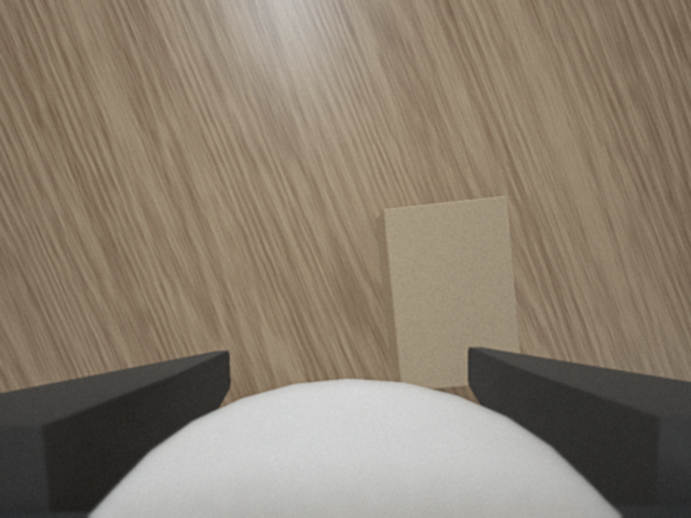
- EE-frame delta to the box seen at (446, 287): Right by 2.3 inches, up by 0.6 inches and forward by 3.0 inches.
- fingertips to the surface at (112, 90) along approach axis: 6.3 inches.
- jaw alignment to the surface at (571, 152): Right by 7.2 inches and up by 4.5 inches.
